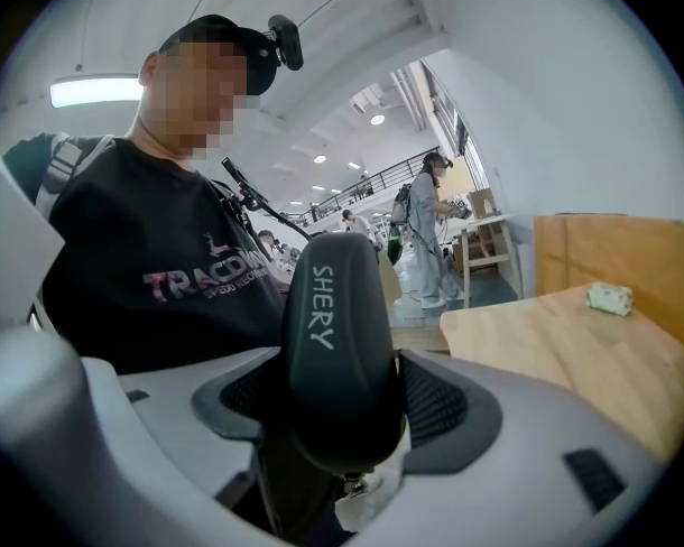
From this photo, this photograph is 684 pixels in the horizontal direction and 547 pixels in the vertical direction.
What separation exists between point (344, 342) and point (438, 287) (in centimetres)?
172.9

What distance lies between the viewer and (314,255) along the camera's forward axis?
0.345 ft

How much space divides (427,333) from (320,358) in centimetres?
147.0

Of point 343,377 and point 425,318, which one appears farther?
point 425,318

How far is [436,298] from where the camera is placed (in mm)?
1556

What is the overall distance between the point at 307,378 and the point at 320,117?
237.3 cm

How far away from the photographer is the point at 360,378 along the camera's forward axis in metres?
0.085

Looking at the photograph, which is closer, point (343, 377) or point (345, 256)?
point (343, 377)

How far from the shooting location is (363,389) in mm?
83

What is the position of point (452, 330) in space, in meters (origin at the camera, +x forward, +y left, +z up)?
(0.545, -0.403, -0.210)

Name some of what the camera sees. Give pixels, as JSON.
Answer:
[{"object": "glasses case", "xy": [333, 341]}]

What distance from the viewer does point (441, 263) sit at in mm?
1451

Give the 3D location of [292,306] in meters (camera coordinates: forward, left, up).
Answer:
(0.099, 0.030, -0.020)

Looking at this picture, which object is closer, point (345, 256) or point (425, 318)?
point (345, 256)

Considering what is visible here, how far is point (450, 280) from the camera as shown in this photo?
5.095ft

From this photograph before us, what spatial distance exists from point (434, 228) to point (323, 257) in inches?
61.32

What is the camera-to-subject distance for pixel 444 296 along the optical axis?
5.122 feet

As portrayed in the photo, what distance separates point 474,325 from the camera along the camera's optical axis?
1.675ft
